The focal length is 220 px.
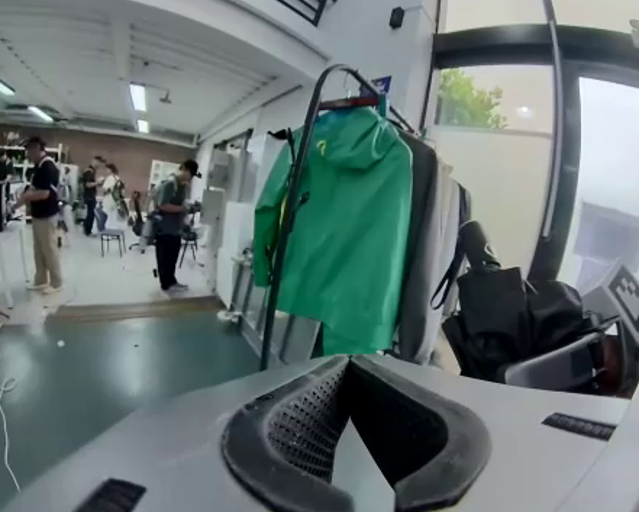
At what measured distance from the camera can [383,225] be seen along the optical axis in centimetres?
53.3

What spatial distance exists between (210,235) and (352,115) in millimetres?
2715

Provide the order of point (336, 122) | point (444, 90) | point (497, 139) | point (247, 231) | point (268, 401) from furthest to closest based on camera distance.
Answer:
point (247, 231), point (444, 90), point (497, 139), point (336, 122), point (268, 401)

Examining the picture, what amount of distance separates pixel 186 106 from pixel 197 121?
0.82 m

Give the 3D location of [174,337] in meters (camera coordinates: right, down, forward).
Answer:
(-1.155, 0.644, 1.546)

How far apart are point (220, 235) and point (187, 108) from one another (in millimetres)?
3071

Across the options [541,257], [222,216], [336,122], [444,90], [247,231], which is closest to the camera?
[336,122]

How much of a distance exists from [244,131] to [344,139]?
3921 mm

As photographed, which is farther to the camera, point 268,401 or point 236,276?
point 236,276

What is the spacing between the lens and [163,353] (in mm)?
1339

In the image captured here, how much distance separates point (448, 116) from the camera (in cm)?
128.8

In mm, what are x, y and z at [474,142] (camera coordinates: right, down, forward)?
(1048, -778, 1172)

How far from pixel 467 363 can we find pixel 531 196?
1416 mm

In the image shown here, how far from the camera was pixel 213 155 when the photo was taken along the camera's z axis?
89.94 inches

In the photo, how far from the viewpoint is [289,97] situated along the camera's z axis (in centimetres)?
234.0

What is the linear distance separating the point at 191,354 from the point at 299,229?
1369 mm

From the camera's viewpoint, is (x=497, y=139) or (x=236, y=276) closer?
(x=497, y=139)

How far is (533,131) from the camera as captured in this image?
866mm

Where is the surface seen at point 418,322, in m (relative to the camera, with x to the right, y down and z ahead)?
(0.259, 0.181, 0.535)

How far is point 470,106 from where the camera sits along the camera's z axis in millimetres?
1158

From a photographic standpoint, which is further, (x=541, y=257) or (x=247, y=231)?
(x=247, y=231)

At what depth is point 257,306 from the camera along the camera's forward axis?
5.503 feet

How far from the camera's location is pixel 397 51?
120.1cm
